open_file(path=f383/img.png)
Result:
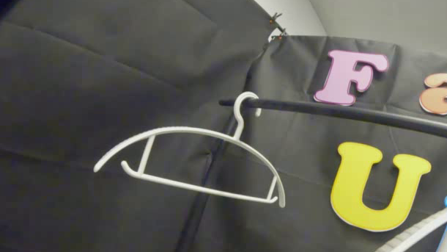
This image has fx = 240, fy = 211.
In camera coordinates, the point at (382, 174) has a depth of 52.3cm.
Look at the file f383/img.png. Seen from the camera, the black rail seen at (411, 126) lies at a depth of 25.7cm.
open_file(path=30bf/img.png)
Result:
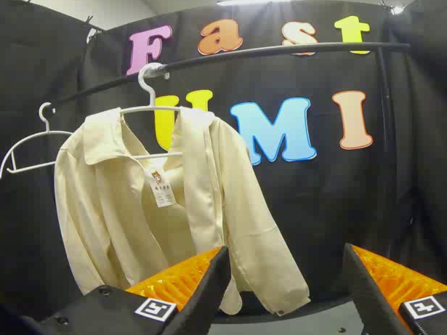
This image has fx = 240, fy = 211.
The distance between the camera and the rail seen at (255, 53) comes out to 33.4cm.
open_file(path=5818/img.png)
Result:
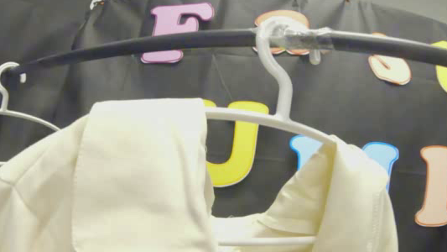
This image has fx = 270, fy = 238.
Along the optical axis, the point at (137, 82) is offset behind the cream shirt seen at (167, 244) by 88.6cm.
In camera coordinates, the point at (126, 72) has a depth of 101.7cm.
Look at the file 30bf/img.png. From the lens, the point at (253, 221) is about 47.3cm away.
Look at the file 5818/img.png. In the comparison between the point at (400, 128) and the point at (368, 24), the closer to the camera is the point at (400, 128).
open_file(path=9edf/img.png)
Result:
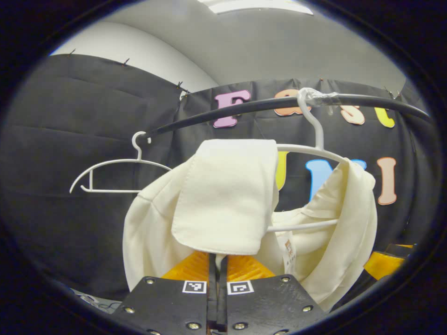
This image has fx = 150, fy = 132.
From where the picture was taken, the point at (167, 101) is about 110.3cm away.
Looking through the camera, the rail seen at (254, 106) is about 20.5cm away.
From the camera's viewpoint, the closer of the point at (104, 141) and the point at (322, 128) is the point at (322, 128).
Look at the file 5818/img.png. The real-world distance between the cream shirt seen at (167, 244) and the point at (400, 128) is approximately 92.7cm.
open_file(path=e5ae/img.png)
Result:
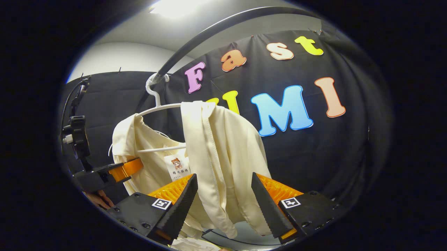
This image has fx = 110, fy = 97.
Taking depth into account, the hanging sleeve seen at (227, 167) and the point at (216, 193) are 6.2cm apart.
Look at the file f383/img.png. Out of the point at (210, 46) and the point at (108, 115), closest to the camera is the point at (108, 115).
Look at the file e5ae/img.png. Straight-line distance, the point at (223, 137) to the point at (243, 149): 4.6cm.
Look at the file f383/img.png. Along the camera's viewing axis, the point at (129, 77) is 76.9cm out.
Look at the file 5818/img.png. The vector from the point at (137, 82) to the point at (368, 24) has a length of 97.4cm.
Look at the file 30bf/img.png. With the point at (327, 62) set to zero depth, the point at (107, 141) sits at -54.4cm.
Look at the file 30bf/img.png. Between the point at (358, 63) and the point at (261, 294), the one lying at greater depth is the point at (358, 63).
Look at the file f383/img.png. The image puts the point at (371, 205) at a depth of 50.7cm.
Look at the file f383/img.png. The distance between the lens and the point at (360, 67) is 75.3cm.
